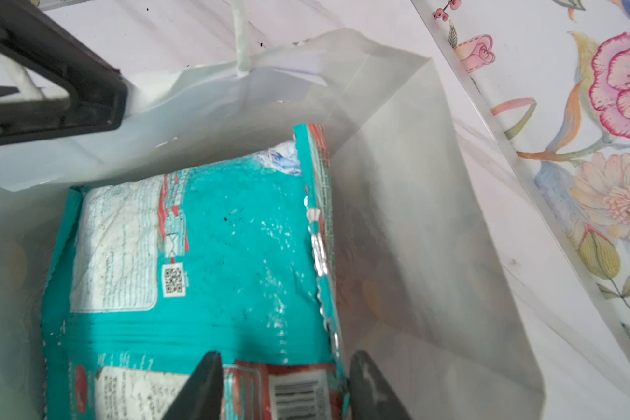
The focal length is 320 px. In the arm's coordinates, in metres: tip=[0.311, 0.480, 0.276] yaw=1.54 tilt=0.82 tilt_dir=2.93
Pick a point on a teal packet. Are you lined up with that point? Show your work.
Teal packet: at (193, 263)
Going straight down, the gripper lands at: (275, 364)
Gap right in the image ≈ -0.028 m
Gap up in the image ≈ 0.031 m
Image right, in the arm's axes = (cos(yaw), sin(yaw)) = (cos(1.54), sin(1.54)) = (0.031, 1.000)
Image up, in the arm's axes = (-sin(yaw), cos(yaw)) = (-1.000, 0.031)
Move = gap right × image right + gap up × image up = -0.028 × (0.031, 1.000) + 0.031 × (-1.000, 0.031) = (-0.032, -0.027) m
New position = tip + move = (0.311, 0.480) + (-0.032, -0.027) = (0.279, 0.453) m
Distance to move = √((-0.032)² + (-0.027)²) = 0.042 m
Lined up (within 0.02 m)? 0.042 ≥ 0.02, so no
